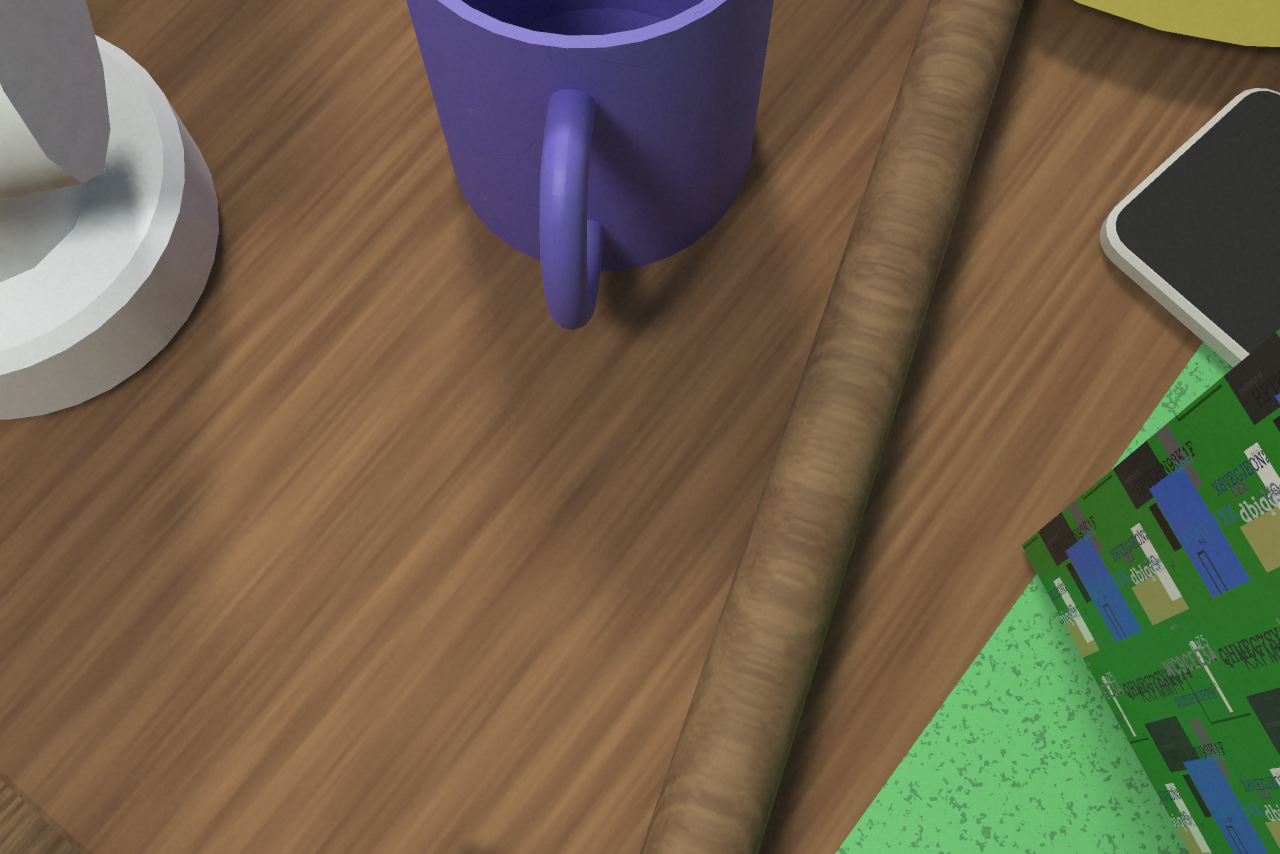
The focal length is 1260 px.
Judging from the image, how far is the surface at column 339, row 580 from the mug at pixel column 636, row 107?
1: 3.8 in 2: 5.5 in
2: 5.5 in
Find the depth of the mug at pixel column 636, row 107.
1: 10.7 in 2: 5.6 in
1: 10.7 in
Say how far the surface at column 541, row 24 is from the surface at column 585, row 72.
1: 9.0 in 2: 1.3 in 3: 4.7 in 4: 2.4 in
3: 4.7 in
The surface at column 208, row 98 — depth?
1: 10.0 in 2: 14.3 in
2: 14.3 in
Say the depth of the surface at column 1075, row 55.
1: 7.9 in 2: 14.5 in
2: 14.5 in
